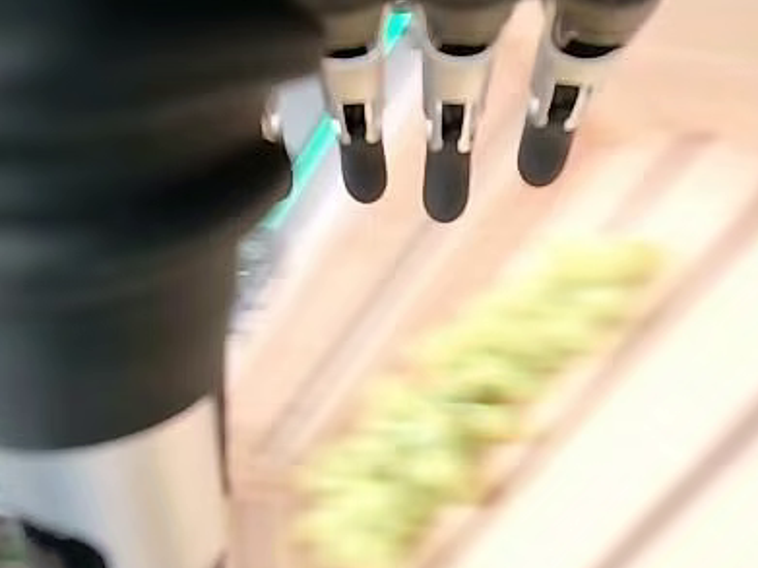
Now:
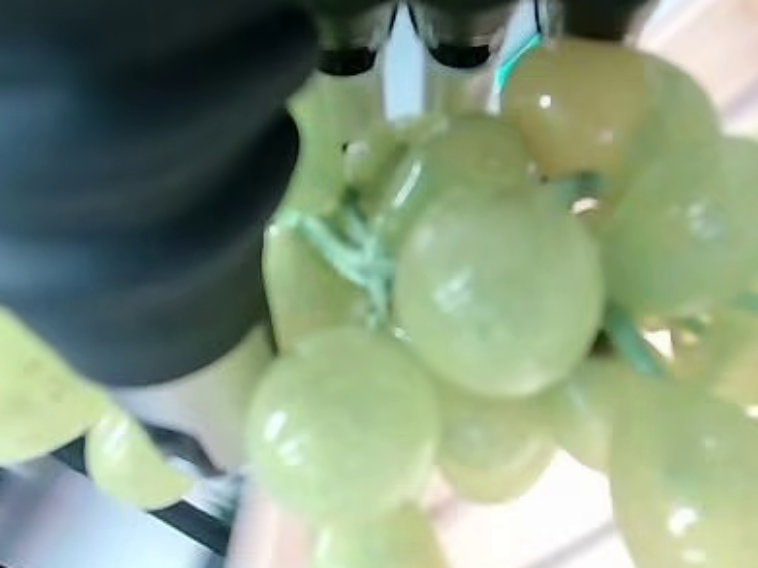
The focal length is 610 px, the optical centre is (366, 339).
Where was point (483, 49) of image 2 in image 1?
on the gripper
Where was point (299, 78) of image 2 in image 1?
on the gripper
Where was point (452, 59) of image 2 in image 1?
on the gripper
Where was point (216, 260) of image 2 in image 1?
on the gripper
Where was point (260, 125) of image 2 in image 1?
on the gripper
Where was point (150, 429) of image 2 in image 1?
on the gripper
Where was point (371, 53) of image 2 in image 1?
on the gripper
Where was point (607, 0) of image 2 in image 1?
on the gripper
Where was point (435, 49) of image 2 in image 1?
on the gripper
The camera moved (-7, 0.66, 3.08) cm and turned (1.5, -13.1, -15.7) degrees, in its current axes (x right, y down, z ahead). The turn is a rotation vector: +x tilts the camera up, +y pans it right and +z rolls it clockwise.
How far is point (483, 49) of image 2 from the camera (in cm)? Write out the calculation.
In image 1: it moves with the camera, so can't triangulate
Estimated depth ≈ 11.9 cm
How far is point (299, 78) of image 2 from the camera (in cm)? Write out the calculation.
In image 1: it moves with the camera, so can't triangulate
Estimated depth ≈ 6.2 cm
